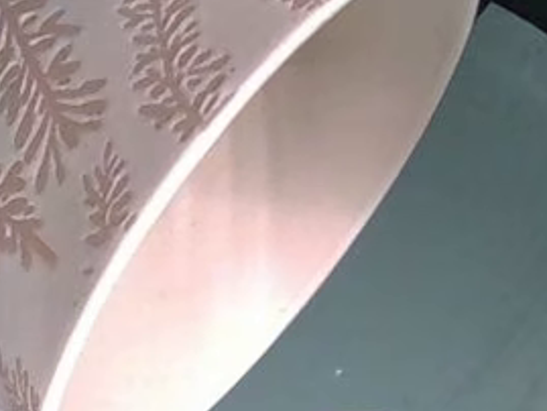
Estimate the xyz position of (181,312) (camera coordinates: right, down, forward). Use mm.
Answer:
(-25, 29, 217)

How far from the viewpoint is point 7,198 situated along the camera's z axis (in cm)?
11.8

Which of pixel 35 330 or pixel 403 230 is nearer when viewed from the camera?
pixel 35 330

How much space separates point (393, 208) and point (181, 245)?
0.587 metres

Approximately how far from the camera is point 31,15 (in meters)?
0.123

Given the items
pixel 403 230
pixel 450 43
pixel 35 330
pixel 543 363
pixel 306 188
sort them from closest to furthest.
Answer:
pixel 35 330 < pixel 450 43 < pixel 306 188 < pixel 543 363 < pixel 403 230

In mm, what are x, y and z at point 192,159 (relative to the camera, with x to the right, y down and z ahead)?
(-10, -6, 104)

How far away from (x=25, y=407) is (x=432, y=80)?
124 mm

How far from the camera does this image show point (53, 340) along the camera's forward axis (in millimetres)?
112

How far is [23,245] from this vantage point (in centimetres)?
11.5

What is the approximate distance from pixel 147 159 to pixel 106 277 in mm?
17

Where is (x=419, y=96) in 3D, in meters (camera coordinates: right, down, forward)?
(0.037, -0.027, 0.201)

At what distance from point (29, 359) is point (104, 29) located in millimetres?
48

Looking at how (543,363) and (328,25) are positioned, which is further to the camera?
(543,363)

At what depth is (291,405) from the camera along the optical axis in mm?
751

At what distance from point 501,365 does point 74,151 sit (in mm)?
688

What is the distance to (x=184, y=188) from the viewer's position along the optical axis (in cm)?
22.8

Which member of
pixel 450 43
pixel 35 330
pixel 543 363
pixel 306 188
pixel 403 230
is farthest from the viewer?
pixel 403 230

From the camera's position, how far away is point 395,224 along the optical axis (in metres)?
0.789

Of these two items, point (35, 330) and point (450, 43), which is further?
point (450, 43)

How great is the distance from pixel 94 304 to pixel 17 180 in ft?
0.076

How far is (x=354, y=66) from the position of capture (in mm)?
203

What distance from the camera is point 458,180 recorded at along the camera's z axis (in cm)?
79.4
